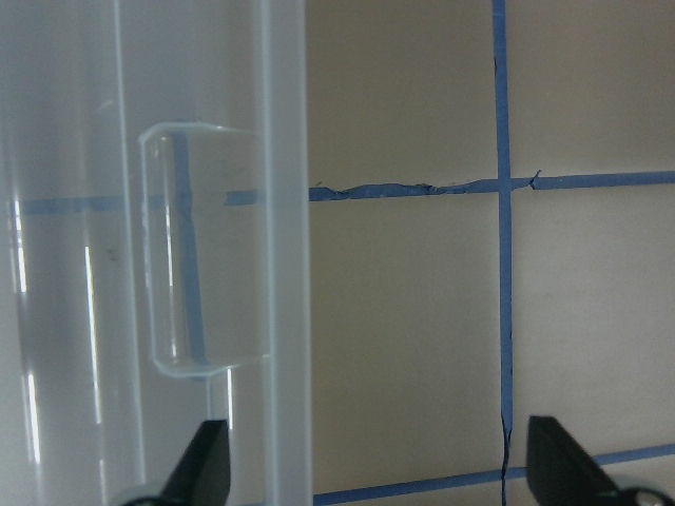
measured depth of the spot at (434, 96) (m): 0.36
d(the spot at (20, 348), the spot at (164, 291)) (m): 0.11
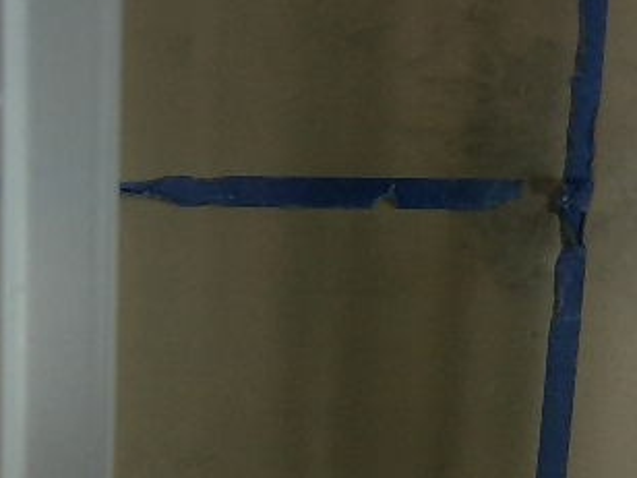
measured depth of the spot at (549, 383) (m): 0.33
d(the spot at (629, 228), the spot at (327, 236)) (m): 0.10
